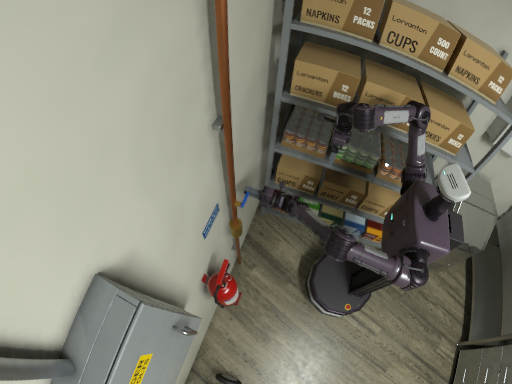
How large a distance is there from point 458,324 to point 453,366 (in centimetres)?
44.9

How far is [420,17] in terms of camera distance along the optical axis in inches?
22.83

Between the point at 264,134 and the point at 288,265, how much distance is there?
1116mm

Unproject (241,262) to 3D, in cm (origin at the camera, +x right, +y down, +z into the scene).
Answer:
(-12.2, 59.2, 197.8)

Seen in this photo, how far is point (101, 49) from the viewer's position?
0.23 m

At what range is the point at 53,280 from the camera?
10.01 inches

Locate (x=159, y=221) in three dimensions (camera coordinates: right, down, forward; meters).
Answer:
(-0.234, 0.071, 0.554)

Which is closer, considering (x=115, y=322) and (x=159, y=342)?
(x=115, y=322)

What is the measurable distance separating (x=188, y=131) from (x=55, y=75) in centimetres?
37.9

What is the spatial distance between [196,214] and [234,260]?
1235 mm

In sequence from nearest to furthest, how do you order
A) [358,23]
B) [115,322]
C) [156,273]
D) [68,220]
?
1. [68,220]
2. [115,322]
3. [156,273]
4. [358,23]

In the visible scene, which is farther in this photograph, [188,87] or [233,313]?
[233,313]

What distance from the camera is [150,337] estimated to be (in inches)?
15.17

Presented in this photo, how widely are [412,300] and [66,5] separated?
8.644 feet

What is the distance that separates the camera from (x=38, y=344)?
0.21m

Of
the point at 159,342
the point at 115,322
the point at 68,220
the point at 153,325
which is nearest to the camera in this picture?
the point at 68,220

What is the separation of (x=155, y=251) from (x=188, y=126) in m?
0.32

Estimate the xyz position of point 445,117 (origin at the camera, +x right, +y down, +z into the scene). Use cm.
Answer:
(88.2, -34.7, 85.2)

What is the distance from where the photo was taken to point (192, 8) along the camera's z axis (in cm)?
36.9

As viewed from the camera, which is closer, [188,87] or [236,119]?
[188,87]

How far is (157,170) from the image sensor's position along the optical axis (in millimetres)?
481

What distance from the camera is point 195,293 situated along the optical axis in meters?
1.06

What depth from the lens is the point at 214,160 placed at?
79.8cm
